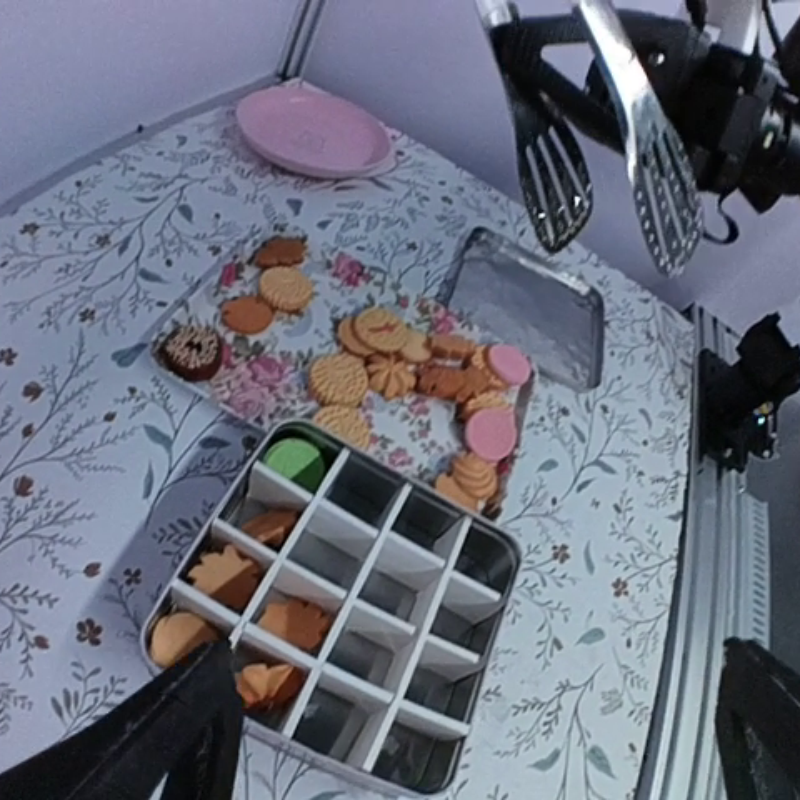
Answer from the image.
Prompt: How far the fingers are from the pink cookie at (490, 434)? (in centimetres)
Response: From the end effector fingertips to the pink cookie at (490, 434) it is 37.0 centimetres.

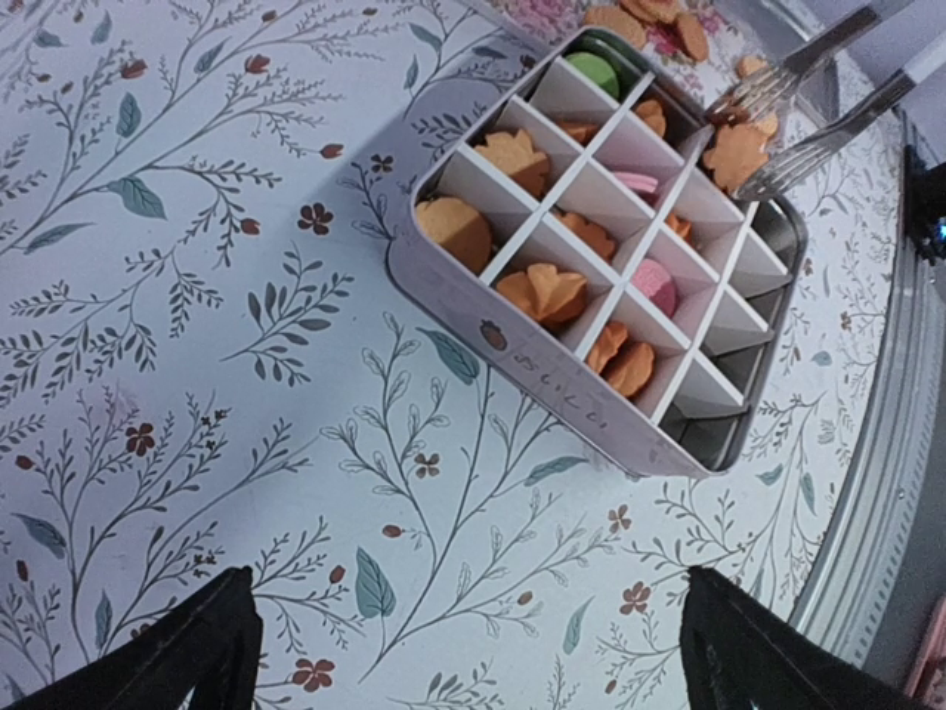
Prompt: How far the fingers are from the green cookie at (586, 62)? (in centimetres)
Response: From the end effector fingertips to the green cookie at (586, 62) it is 27.1 centimetres.

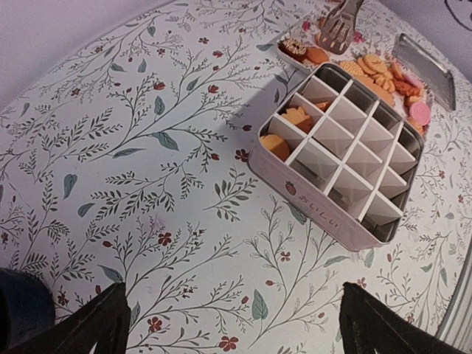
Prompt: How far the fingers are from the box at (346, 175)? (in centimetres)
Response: From the end effector fingertips to the box at (346, 175) it is 19.8 centimetres.

